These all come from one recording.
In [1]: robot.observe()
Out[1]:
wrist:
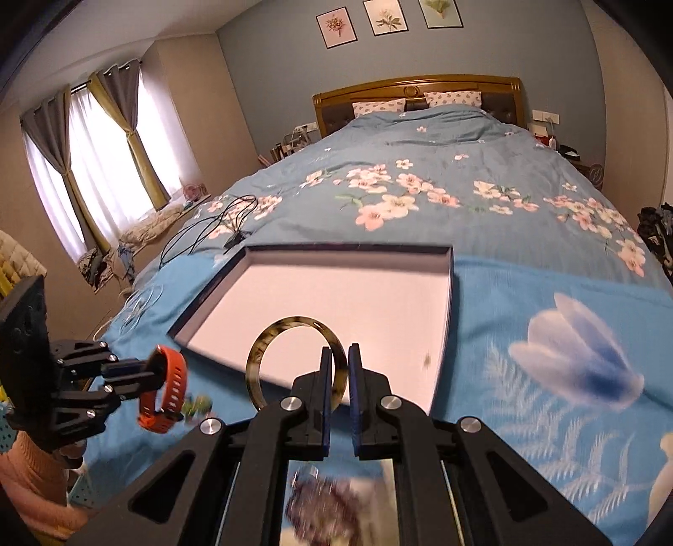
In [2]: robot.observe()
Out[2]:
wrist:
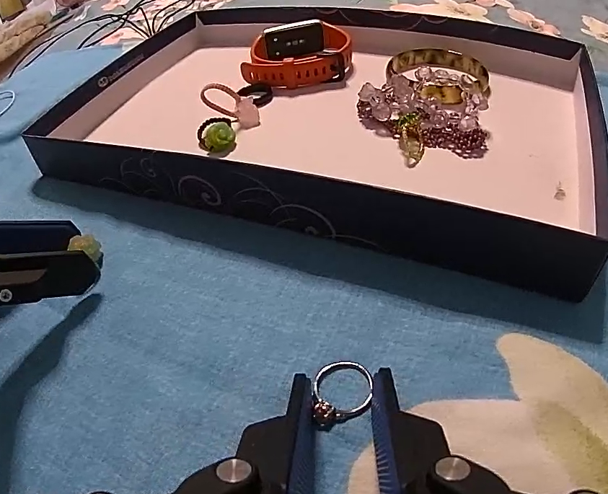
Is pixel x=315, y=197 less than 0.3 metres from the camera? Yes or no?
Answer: yes
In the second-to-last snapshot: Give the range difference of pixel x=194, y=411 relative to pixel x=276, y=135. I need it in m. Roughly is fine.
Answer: -2.18 metres
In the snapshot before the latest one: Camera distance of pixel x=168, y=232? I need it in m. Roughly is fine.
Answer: 1.87 metres
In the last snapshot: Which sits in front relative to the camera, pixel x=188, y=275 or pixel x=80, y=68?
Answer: pixel x=188, y=275
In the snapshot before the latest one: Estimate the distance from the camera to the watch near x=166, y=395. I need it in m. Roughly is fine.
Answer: 0.13 metres
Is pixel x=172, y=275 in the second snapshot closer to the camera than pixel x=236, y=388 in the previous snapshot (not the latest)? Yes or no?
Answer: yes
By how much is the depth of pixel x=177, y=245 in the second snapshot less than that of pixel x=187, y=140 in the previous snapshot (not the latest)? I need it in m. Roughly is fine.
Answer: 1.65 metres
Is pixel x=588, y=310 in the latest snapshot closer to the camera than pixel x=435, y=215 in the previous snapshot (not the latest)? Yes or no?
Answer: yes
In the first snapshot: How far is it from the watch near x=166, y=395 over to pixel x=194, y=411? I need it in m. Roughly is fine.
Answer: 0.10 metres
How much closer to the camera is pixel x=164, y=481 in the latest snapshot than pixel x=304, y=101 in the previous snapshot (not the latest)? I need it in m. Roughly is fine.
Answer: 1.89 metres
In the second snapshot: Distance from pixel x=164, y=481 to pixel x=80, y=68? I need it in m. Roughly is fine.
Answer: 0.40 metres
